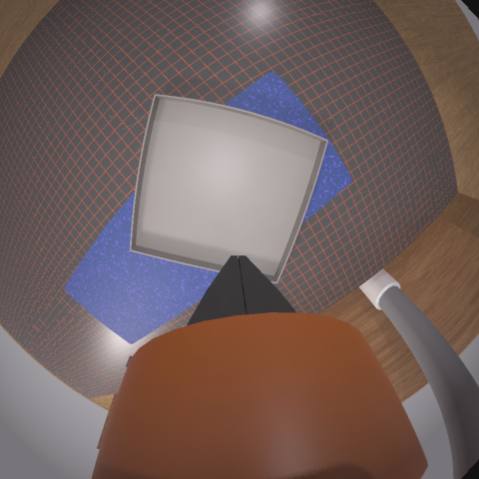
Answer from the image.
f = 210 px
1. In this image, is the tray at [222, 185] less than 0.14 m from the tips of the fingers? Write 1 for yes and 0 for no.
0
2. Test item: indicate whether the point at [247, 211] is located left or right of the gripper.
It's right for the point at [247, 211].
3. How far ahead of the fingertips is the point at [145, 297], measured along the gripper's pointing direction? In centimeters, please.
I'd say 22.3 cm.
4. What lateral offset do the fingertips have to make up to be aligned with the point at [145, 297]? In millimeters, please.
Approximately 182 mm to the left.
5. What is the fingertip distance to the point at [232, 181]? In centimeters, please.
approx 22.1 cm
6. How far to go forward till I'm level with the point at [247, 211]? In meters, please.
Around 0.220 m to go.
